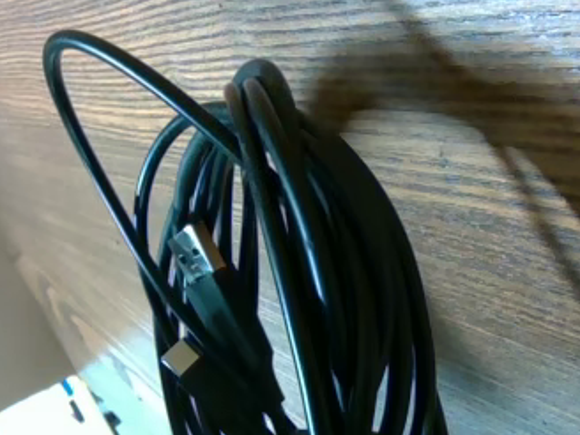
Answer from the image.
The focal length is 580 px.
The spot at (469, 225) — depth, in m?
0.118

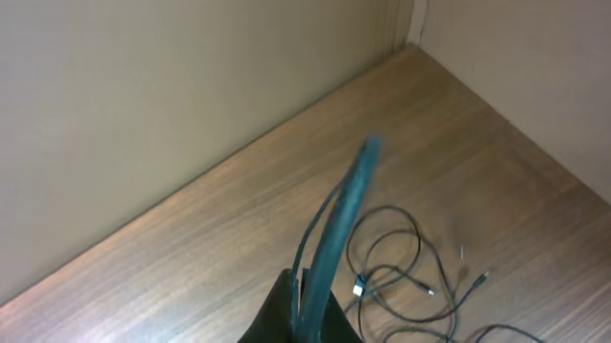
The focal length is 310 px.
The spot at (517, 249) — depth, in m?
0.460

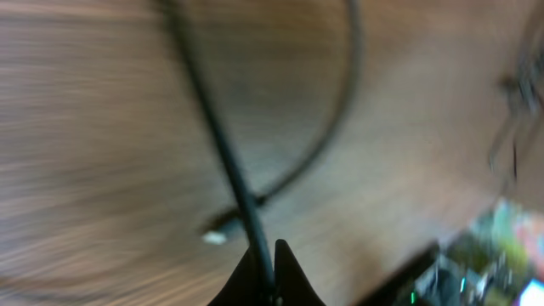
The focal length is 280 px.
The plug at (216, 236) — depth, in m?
0.163

